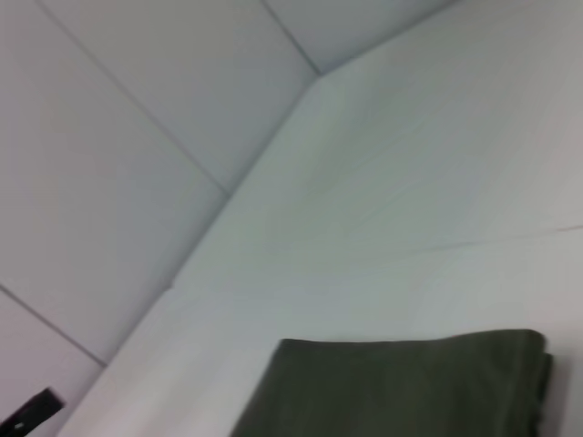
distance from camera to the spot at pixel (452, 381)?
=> 0.390 m
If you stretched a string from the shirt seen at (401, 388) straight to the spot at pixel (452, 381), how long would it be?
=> 0.043 m
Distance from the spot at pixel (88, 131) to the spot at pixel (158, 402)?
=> 0.471 m
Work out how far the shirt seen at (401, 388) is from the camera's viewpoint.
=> 0.418 m
